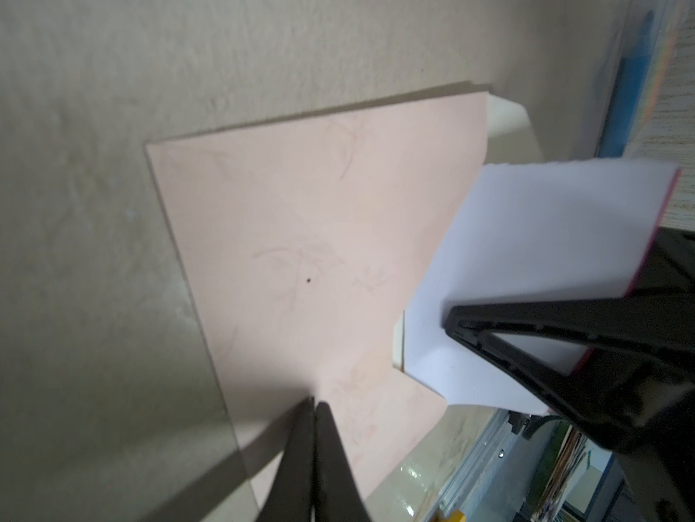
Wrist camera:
closest to lens, the envelope at (296,249) or the letter at (523,252)	envelope
camera range gap point (398,388) over point (370,124) (m)	0.059
distant one of point (481,203), point (204,406)	point (481,203)
true distance the envelope at (296,249) to the letter at (523,252) (m)	0.093
point (348,331) distance from viewpoint (m)	0.101
